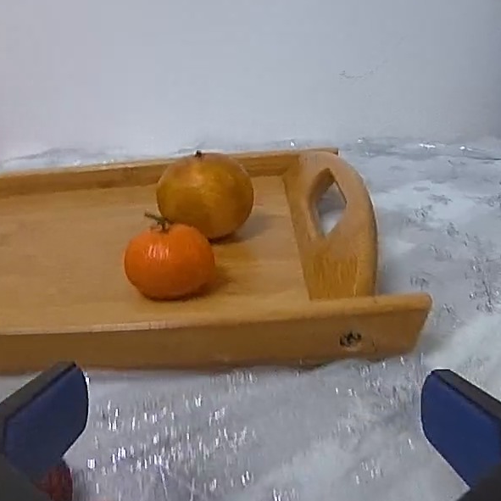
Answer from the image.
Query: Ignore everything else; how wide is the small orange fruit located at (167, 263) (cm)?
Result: Measured across, the small orange fruit located at (167, 263) comes to 4 cm.
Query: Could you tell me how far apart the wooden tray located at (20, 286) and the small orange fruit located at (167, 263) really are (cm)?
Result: In the real scene, the wooden tray located at (20, 286) and the small orange fruit located at (167, 263) are separated by 9 cm, point to point.
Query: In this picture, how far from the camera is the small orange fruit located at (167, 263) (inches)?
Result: The small orange fruit located at (167, 263) has a depth from the camera of 11 in.
